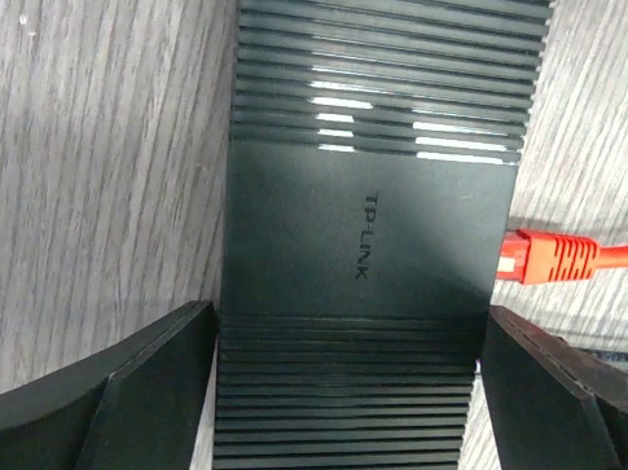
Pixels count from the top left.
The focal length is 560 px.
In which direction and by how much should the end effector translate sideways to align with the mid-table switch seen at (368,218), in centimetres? 0.7 to the right
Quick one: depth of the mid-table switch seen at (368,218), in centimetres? 12.3
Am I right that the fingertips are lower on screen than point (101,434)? no
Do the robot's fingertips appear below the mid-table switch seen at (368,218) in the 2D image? yes
